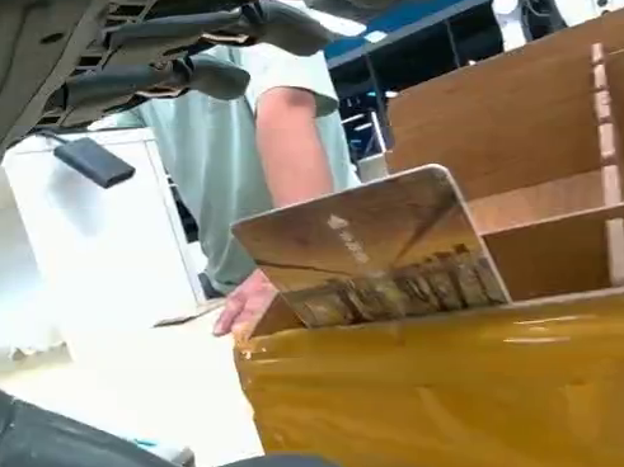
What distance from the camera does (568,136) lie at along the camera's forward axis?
0.778ft

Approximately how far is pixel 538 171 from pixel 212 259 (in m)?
0.80

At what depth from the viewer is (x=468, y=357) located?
0.389ft

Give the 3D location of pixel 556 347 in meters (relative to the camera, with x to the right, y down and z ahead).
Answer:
(0.050, 0.023, 0.109)

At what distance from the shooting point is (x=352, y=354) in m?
0.13

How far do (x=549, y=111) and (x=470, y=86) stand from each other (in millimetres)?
36

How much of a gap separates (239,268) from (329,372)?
84.6 cm

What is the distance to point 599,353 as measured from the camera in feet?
0.34

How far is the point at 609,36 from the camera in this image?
221 millimetres

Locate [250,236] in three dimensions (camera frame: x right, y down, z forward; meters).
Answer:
(-0.014, 0.001, 0.130)

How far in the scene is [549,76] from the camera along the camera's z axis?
0.772ft

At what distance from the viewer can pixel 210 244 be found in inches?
38.48

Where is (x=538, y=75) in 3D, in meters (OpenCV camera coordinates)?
(0.098, -0.068, 0.237)

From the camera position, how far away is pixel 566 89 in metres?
0.23

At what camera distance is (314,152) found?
0.69 meters
